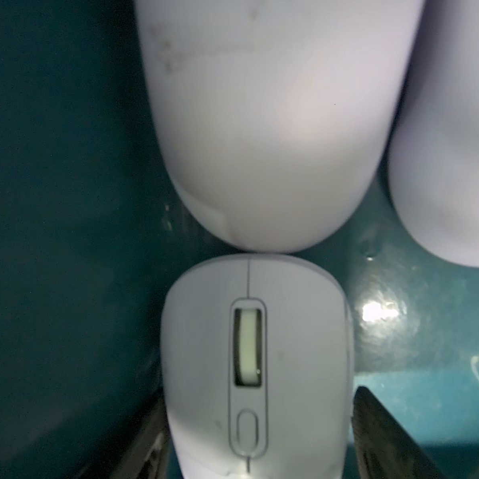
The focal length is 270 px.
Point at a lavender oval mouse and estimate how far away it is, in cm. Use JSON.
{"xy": [256, 353], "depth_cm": 7.7}
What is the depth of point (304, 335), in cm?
7.8
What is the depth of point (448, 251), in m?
0.08
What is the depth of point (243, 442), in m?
0.08
